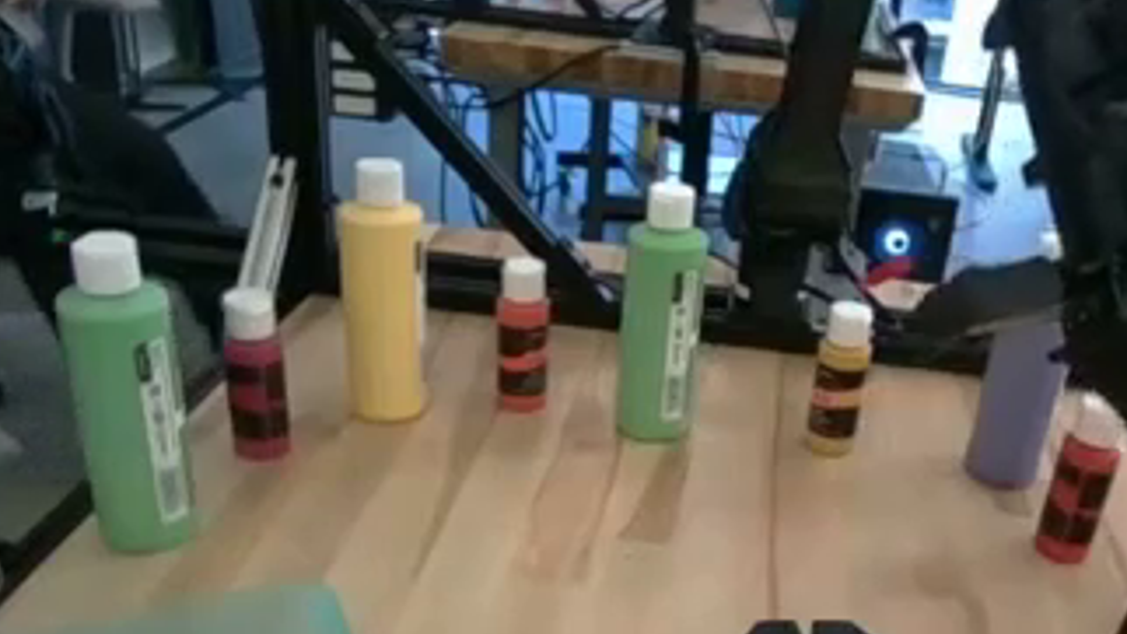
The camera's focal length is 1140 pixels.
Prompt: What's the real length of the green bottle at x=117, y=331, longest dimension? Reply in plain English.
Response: The longest measurement of the green bottle at x=117, y=331 is around 16.3 cm.

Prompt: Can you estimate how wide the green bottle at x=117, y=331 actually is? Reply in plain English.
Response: The green bottle at x=117, y=331 measures 4.9 cm across.

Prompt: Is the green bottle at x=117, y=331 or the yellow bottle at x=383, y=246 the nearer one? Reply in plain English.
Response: Between the green bottle at x=117, y=331 and the yellow bottle at x=383, y=246, the one that comes first in depth is the green bottle.

